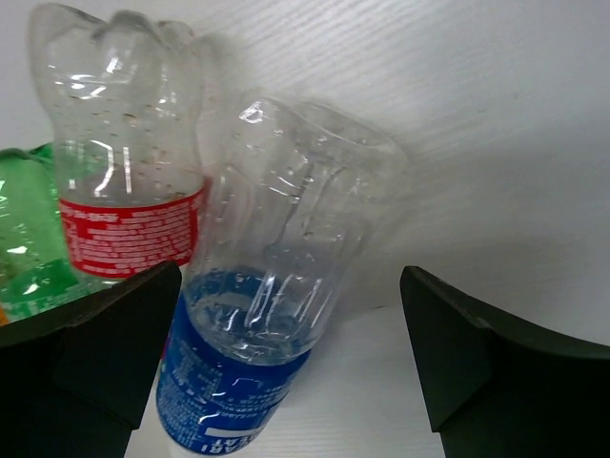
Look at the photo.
Is it left or right that the red label needs to move in order to be horizontally centred in the image? -> right
the spot where the red label at (112, 242) is: what camera-relative move (left/right, up/down, forward/back) gets the green bottle at (39, 281) there? -> 6.0 centimetres to the right, 2.1 centimetres up, 4.2 centimetres back
